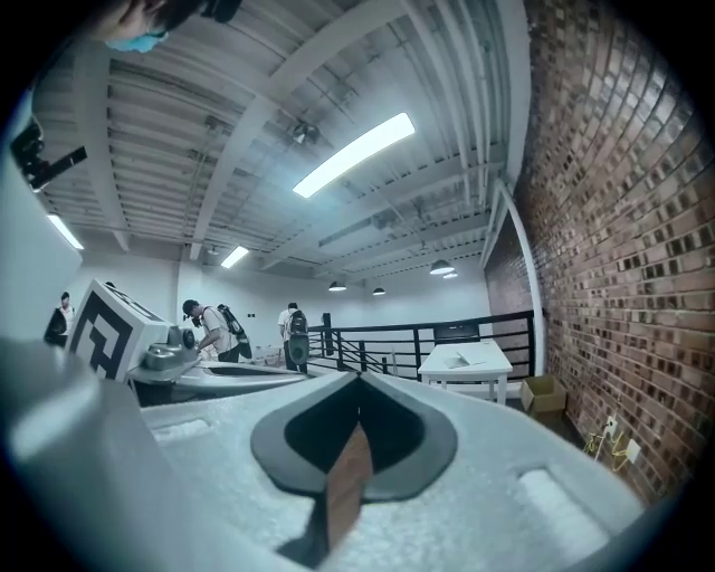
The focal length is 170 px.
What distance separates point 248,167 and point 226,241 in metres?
2.401

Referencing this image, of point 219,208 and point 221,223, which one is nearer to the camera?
point 219,208

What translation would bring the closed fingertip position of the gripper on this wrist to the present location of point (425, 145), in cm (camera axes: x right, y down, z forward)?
(80.9, -176.2, 148.5)

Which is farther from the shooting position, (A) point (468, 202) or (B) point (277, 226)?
(B) point (277, 226)

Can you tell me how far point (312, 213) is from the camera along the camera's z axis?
2886 mm

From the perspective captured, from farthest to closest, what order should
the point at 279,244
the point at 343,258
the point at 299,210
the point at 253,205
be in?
the point at 343,258, the point at 279,244, the point at 299,210, the point at 253,205

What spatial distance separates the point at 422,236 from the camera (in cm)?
382.8

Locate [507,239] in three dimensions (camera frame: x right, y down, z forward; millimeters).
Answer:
(2527, -825, 2249)

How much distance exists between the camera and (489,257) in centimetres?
422.2

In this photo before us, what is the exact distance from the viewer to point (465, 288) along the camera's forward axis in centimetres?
618.6

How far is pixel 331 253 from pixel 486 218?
361.0 cm

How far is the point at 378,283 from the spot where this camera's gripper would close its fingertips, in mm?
7705

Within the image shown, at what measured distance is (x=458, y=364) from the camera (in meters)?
1.038

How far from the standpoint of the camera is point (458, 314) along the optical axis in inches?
247.13

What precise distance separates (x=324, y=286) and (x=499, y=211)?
5.696 m

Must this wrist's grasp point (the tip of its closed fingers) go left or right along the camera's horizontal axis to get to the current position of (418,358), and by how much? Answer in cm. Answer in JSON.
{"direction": "right", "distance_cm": 83.9}

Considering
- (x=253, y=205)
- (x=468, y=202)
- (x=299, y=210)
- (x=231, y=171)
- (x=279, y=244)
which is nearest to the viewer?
(x=231, y=171)

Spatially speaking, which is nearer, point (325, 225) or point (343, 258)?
point (325, 225)

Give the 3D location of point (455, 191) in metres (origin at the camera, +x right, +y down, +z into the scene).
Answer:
(1.634, -1.630, 2.391)

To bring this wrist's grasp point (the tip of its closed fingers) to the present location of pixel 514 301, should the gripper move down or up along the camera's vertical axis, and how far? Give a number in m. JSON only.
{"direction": "down", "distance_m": 0.183}

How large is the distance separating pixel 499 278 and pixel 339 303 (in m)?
5.522

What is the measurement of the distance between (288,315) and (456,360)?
242.3 cm

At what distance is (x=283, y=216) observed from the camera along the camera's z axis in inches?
111.09

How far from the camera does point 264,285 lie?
15.230 feet

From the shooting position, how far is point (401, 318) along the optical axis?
7664mm

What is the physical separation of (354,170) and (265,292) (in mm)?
4158

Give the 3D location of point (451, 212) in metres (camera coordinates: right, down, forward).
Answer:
(1.942, -1.566, 3.072)
